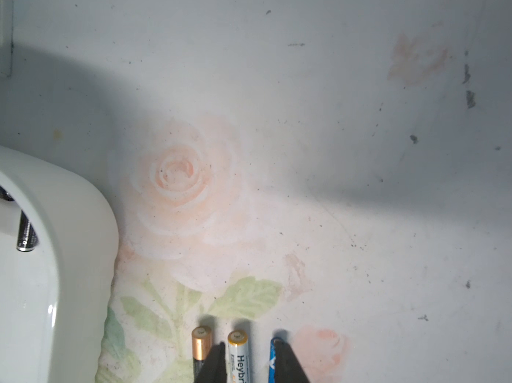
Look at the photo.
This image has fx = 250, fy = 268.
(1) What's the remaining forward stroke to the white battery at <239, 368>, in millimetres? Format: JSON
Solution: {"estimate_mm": 44}
